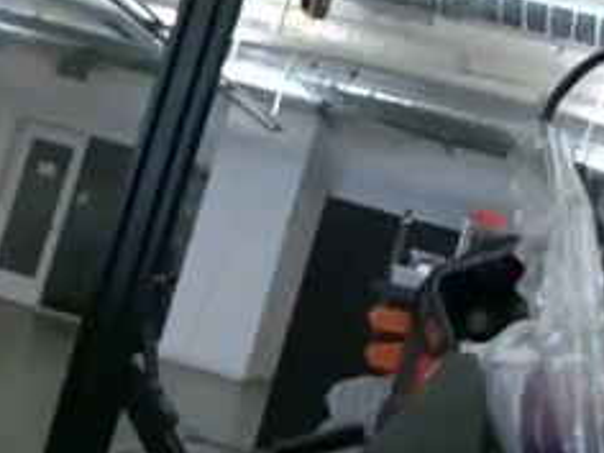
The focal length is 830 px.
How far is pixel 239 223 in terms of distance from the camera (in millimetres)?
5186

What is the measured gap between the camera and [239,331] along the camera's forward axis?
5044 millimetres

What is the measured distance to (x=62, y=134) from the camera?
5.184m

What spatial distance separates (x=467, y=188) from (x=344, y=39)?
1.133 metres

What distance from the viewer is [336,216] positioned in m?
4.955

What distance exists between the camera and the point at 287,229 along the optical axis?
16.812 ft

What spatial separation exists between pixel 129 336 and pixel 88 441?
79 millimetres

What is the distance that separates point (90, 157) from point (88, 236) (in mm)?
479

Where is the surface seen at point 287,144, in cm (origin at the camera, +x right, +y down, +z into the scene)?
(-6.8, -50.9, 524.6)

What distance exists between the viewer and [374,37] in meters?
4.646

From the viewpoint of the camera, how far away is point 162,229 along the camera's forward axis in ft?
2.053

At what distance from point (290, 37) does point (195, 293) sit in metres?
1.629

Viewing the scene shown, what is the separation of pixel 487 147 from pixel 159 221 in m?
4.444

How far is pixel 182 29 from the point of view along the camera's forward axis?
634 millimetres

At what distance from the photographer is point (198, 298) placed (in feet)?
16.842

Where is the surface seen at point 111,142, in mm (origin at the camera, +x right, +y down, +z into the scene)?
(-1106, -499, 5145)

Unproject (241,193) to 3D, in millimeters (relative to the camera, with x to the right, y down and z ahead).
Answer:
(-349, -203, 5224)
